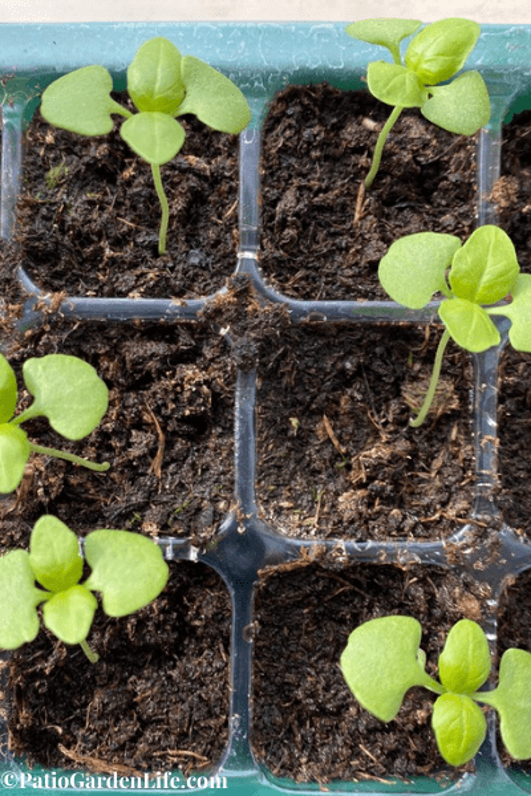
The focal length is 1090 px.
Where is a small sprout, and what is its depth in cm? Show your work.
Location: (153, 102)
Edge pixels: (41, 105), (248, 108)
Size in pixels = √((248 - 41)² + (108 - 105)²) = 207 px
Actual size ≈ 3.7 cm
Distance = focal length × actual size / size in pixels = 1090 × 3.7 / 207 = 19.5 cm
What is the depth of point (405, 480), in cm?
22.2
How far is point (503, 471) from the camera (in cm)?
22.4
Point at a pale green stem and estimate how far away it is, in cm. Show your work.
Location: (432, 382)
Edge pixels: (417, 427), (448, 331)
Size in pixels = √((448 - 417)² + (427 - 331)²) = 101 px
Actual size ≈ 2.0 cm
Distance = focal length × actual size / size in pixels = 1090 × 2.0 / 101 = 21.6 cm
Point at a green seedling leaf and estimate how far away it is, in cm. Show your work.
Location: (385, 663)
Edge pixels: (379, 718), (390, 617)
Size in pixels = √((390 - 379)² + (718 - 617)²) = 102 px
Actual size ≈ 1.7 cm
Distance = focal length × actual size / size in pixels = 1090 × 1.7 / 102 = 18.2 cm
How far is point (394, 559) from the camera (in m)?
0.216
